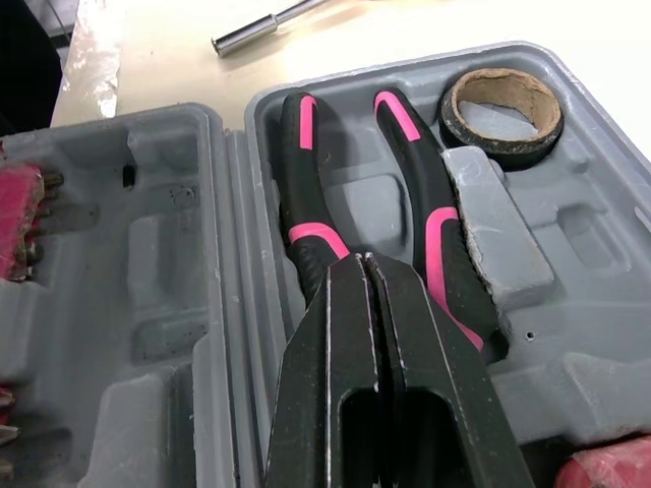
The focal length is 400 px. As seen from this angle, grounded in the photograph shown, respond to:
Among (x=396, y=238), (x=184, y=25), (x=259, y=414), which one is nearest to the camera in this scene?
(x=259, y=414)

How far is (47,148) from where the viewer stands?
14.0cm

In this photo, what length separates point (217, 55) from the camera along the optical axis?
0.20m

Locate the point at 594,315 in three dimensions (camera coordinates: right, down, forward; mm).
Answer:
(72, 19, 106)

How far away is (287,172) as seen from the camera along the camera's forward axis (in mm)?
128

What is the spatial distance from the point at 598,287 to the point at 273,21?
18.4 cm

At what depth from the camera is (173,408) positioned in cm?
10.0

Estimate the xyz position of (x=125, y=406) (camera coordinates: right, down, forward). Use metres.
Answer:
(-0.050, 0.040, 0.099)

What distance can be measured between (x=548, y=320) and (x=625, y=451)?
0.03m

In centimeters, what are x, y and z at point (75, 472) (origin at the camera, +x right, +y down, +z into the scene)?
(-6.2, 5.6, 9.7)

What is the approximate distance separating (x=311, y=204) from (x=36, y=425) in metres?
0.10

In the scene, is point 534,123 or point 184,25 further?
point 184,25

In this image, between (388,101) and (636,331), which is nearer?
(636,331)

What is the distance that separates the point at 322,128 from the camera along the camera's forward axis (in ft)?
0.50

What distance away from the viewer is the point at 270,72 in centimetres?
18.6

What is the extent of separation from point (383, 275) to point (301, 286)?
0.04 m

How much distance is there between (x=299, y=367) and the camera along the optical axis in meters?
0.06

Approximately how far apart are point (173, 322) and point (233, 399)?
32mm

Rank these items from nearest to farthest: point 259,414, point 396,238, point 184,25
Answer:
point 259,414 → point 396,238 → point 184,25

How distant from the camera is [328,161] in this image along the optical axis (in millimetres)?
146

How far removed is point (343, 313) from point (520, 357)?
61 millimetres

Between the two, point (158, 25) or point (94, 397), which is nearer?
point (94, 397)

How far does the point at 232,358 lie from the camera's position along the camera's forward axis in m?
0.10
